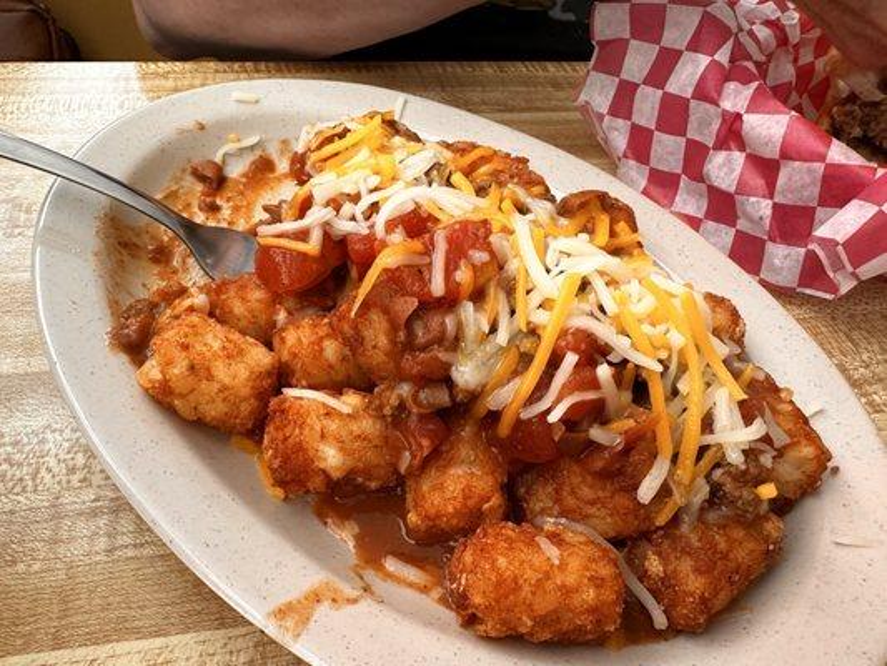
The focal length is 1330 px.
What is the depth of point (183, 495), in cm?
23.2
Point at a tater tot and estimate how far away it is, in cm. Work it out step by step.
Pixel: (535, 585)
Endpoints: (446, 571), (623, 596)
Span in pixels = √((623 - 446)² + (596 - 571)²) = 179 px
Actual span ≈ 3.1 cm
Depth = focal length · actual span / span in pixels = 1330 · 3.1 / 179 = 23.0 cm
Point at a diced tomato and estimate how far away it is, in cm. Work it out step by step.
Pixel: (297, 267)
Endpoints: (257, 273), (343, 257)
Span in pixels = √((343 - 257)² + (273 - 257)²) = 87 px
Actual span ≈ 1.8 cm
Depth = focal length · actual span / span in pixels = 1330 · 1.8 / 87 = 27.5 cm
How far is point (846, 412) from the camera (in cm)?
28.2
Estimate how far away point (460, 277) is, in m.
0.247
